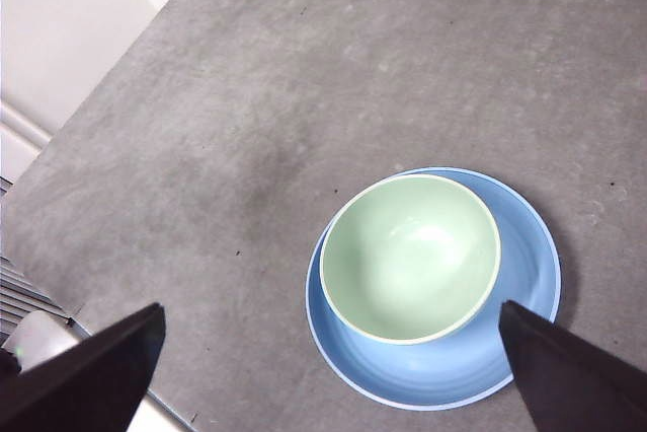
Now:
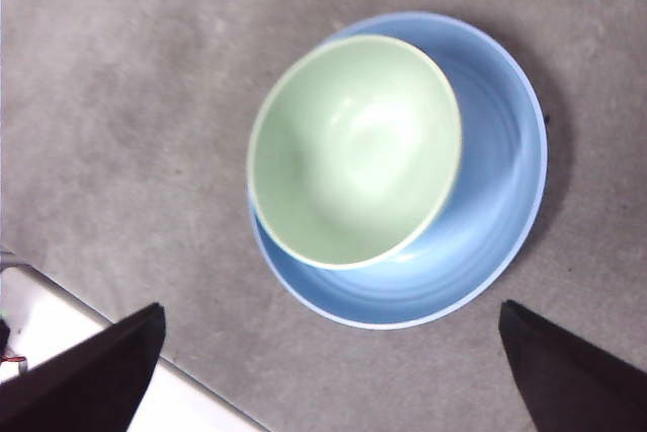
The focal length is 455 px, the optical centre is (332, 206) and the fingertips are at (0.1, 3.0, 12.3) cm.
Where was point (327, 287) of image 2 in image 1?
[360, 370]
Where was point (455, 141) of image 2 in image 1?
[492, 266]
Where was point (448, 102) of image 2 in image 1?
[491, 237]
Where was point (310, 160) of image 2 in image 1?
[365, 259]
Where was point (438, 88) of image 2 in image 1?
[485, 222]
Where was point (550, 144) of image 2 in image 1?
[560, 284]
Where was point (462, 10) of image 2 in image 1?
[498, 176]
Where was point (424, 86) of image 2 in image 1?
[472, 220]
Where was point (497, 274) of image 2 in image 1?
[514, 376]
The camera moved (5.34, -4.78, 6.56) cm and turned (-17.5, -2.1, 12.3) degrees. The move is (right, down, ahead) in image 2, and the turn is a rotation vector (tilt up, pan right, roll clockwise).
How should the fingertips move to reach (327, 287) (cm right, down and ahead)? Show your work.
Match in image 1: (360, 370)
Lens distortion: small
Without the rotation = (360, 370) rotated by (17.5, 2.1, -12.3) degrees = (393, 215)
Shift in y = 215 - 287 = -72 px
Pixels from centre = 215 - 206 = 9 px
Depth = (focal length * move down - pixels from centre * move ahead) / shift = (455 * (-4.78) - 9 * 6.56) / (-72) = (-2174.9 - 59.04) / (-72) = -2233.94 / (-72) = 31.0 cm
Right of the camera = (x - centre x) * depth / focal length = (327 - 332) * 31.0 / 455 = -0.3 cm
Down from the camera = (y - centre y) * depth / focal length = (287 - 206) * 31.0 / 455 = 5.5 cm
Offset = (right, down, depth) - fingertips = (-0.3, 5.5, 31.0) - (0.1, 3.0, 12.3) = (-0.4, 2.5, 18.7) cm
Is that point where the fingertips would close? no
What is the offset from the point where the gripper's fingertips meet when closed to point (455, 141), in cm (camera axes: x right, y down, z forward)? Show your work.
Match in image 1: (492, 266)
Lens distortion: small
Without the rotation = (492, 266) rotated by (17.5, 2.1, -12.3) degrees = (508, 88)
Shift in x = 508 - 455 = 53 px
Pixels from centre = 508 - 332 = 176 px
Depth = (focal length * move right - pixels from centre * move ahead) / shift = (455 * 5.34 - 176 * 6.56) / 53 = (2429.7 - 1154.56) / 53 = 1275.14 / 53 = 24.1 cm
Right of the camera = (x - centre x) * depth / focal length = (455 - 332) * 24.1 / 455 = 6.5 cm
Down from the camera = (y - centre y) * depth / focal length = (141 - 206) * 24.1 / 455 = -3.4 cm
Offset = (right, down, depth) - fingertips = (6.5, -3.4, 24.1) - (0.1, 3.0, 12.3) = (6.4, -6.4, 11.8) cm
Is that point where the fingertips would close? no
